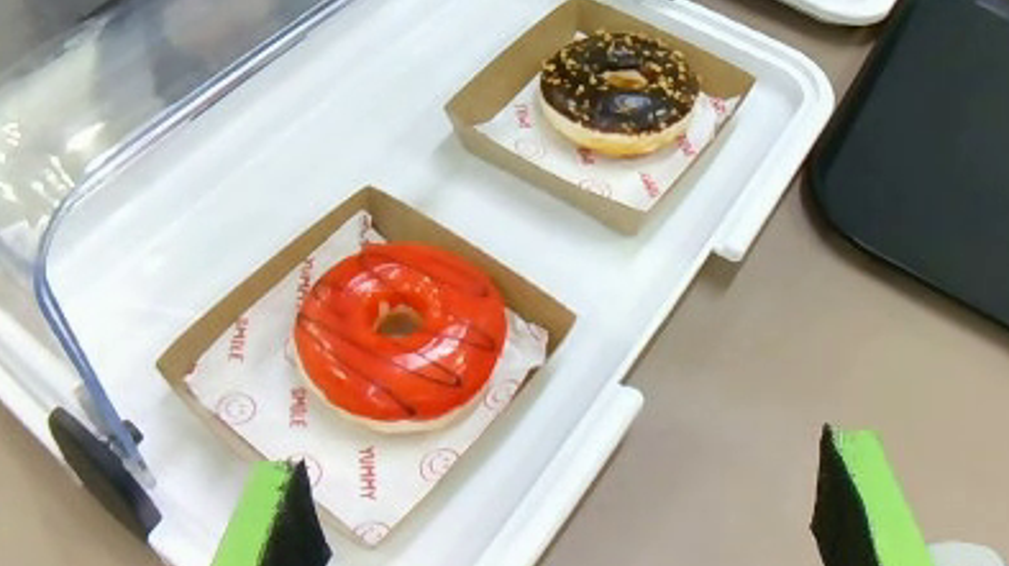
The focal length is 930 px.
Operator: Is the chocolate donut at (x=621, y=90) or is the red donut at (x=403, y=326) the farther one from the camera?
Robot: The chocolate donut is deeper.
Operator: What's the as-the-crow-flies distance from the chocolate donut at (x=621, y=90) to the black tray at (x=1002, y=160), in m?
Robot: Roughly 0.270 m.
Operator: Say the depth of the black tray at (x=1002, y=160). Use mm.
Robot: The depth is 564 mm.
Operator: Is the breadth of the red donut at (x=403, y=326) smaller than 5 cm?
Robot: No.
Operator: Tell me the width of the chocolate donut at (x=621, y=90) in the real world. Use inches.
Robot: About 3.6 in across.
